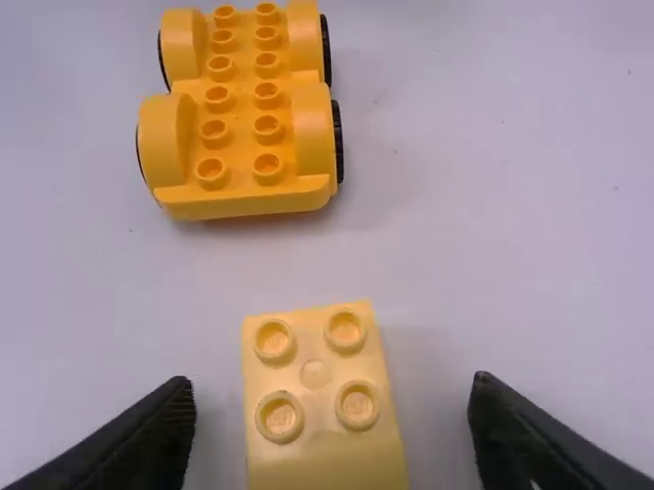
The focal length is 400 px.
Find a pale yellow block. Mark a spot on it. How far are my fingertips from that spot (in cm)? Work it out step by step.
Where the fingertips would meet: pixel (331, 396), depth ≈ 9.5 cm
Pale yellow block: pixel (318, 438), depth ≈ 8.2 cm
Forward = object depth - fingertip depth = 8.2 - 9.5 = -1.3 cm
Right of the fingertips ≈ -0.3 cm
Down from the fingertips ≈ 0.4 cm
Straight-line distance = √(forward² + right² + down²) = √((-1.3)² + (-0.3)² + 0.4²) = 1.4 cm
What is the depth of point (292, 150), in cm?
12.1
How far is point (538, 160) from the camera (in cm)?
14.6
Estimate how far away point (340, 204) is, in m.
0.14
